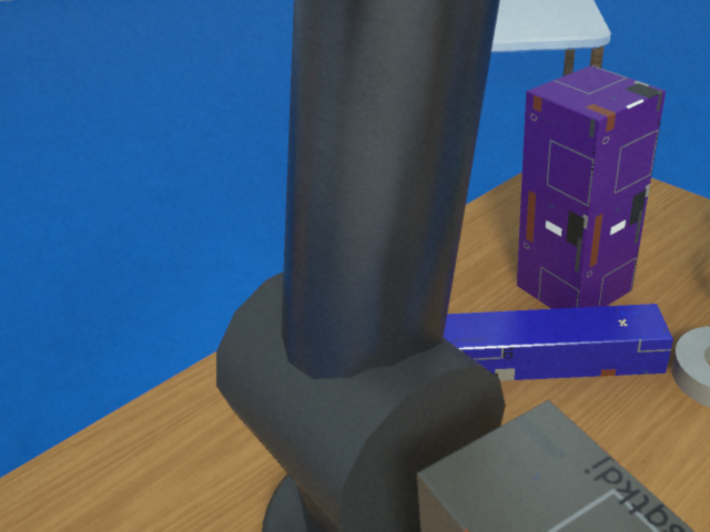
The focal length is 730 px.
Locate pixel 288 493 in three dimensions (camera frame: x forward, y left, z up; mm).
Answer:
(457, 41, -141)

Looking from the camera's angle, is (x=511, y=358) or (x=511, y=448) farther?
(x=511, y=358)

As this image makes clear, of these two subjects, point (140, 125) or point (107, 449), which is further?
point (140, 125)

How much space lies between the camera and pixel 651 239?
689mm

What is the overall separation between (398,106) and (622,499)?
152 millimetres

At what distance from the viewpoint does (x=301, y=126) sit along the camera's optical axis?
286 mm

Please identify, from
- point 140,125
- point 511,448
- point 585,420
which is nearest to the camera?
point 511,448

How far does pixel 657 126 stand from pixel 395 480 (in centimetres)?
35.5

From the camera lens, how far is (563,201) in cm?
55.6

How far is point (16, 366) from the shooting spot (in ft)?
5.367

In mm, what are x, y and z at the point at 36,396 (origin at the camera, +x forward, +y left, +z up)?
(1554, 662, -271)

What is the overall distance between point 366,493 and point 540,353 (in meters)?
0.263

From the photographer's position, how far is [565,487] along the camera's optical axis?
0.234 metres

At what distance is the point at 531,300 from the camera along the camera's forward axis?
63.5 cm

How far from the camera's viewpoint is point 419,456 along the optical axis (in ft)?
1.091

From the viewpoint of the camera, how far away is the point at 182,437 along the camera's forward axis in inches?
21.62

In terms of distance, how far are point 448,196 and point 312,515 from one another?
20.2 centimetres

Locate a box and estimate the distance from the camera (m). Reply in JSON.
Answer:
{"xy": [565, 341], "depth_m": 0.538}
